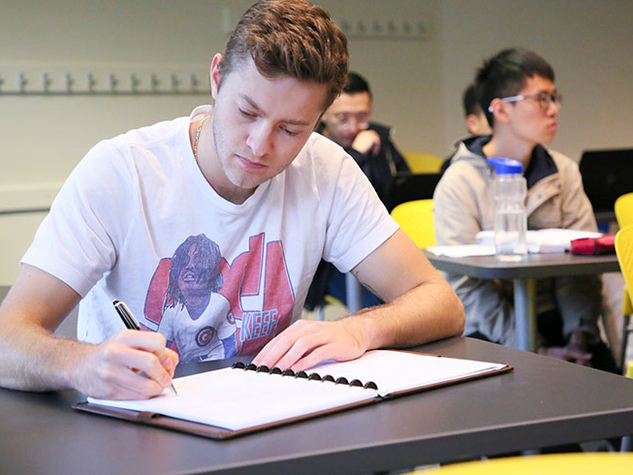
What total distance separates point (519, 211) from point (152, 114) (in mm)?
2899

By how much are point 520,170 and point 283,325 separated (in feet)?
4.45

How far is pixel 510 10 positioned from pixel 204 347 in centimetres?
517

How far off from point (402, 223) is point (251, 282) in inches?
66.9

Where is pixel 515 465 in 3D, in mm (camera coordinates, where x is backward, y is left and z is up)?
(-509, -115, -132)

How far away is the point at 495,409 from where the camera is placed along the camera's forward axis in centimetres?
103

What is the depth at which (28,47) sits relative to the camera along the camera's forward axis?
15.3 ft

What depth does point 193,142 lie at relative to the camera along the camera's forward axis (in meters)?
1.65

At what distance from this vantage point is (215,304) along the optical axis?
1.55 metres

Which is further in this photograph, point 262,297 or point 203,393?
point 262,297

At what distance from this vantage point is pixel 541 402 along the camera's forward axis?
1052mm

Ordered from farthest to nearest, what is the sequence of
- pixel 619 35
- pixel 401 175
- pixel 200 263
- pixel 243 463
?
pixel 619 35 > pixel 401 175 > pixel 200 263 > pixel 243 463

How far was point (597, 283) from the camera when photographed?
2997mm

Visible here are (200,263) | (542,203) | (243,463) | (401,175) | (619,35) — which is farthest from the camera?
(619,35)

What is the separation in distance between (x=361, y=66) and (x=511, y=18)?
1235mm

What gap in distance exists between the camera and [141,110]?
5.00 metres

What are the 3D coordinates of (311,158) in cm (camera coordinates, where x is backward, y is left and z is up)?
(-175, 1, 16)

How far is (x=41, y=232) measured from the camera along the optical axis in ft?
4.79

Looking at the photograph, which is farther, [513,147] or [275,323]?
[513,147]

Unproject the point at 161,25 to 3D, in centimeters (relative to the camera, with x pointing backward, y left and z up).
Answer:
(-503, 89, 122)

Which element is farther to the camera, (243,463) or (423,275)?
(423,275)

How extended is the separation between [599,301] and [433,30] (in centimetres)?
338

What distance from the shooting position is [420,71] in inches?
234
